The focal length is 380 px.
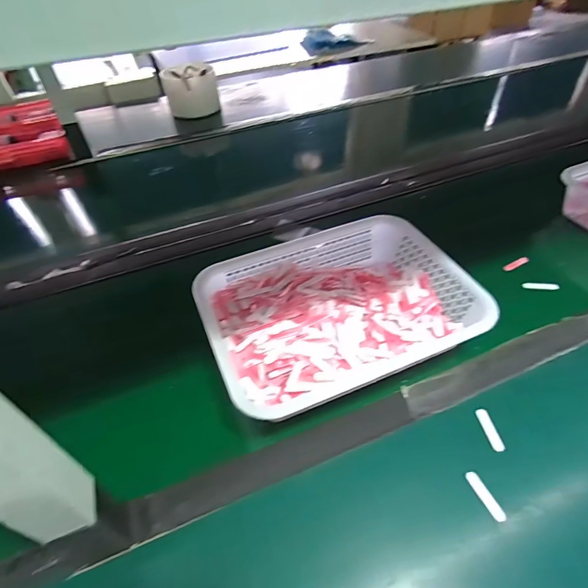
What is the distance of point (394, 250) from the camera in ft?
2.121

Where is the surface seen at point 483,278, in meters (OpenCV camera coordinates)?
(0.418, -0.034, 0.845)

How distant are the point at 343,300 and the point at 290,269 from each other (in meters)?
0.095

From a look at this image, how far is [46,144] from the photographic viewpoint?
1000 mm

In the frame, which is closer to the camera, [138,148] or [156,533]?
[156,533]

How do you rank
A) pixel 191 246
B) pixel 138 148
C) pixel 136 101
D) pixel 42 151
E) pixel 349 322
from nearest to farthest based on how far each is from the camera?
pixel 349 322 → pixel 191 246 → pixel 42 151 → pixel 138 148 → pixel 136 101

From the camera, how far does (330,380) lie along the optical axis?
454 mm

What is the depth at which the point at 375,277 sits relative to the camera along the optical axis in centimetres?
61.9

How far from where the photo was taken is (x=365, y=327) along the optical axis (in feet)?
1.706

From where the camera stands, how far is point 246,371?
478mm

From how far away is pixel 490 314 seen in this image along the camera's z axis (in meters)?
0.495

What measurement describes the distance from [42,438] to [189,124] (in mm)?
1136

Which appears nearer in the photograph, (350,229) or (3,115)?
(350,229)

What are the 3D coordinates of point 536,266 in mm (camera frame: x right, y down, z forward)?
(509, -57, 802)

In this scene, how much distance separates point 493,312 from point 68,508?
49.6 centimetres

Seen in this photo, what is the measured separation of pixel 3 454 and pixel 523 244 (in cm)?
89.9

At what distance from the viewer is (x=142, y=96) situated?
1.417 m

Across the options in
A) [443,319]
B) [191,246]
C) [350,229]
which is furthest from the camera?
[191,246]

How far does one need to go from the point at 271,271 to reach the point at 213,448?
0.268m

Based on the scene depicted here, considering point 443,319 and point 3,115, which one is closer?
point 443,319

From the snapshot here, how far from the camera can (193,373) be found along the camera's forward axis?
0.544 metres

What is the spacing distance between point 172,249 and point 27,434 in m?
0.510

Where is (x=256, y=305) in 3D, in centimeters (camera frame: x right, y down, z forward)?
(-5.3, 1.6, 54.0)
